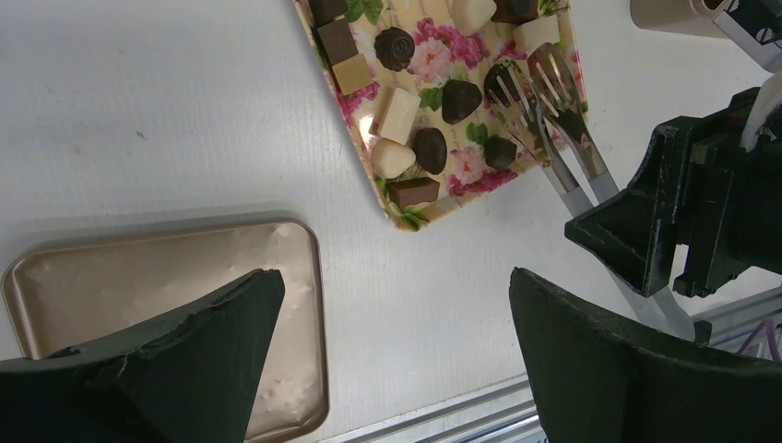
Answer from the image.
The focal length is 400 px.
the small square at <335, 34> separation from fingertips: 7 inches
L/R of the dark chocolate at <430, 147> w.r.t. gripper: right
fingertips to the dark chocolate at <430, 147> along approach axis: 6 inches
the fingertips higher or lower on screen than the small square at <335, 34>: lower
